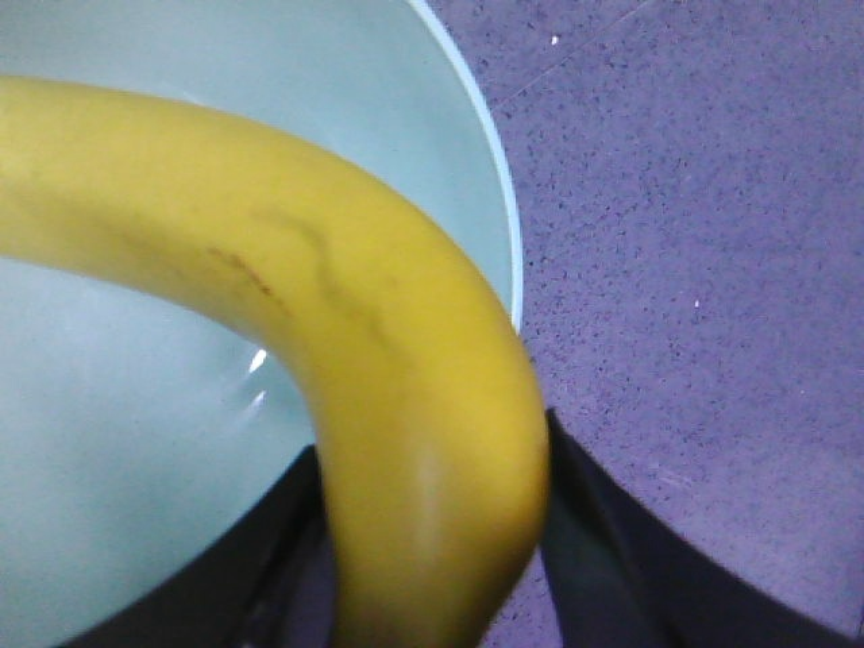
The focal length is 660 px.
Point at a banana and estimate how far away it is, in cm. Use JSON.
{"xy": [199, 208], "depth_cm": 10.8}
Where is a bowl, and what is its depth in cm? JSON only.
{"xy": [151, 424], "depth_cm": 22.1}
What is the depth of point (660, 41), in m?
0.34
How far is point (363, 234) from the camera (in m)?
0.10
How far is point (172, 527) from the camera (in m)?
0.21
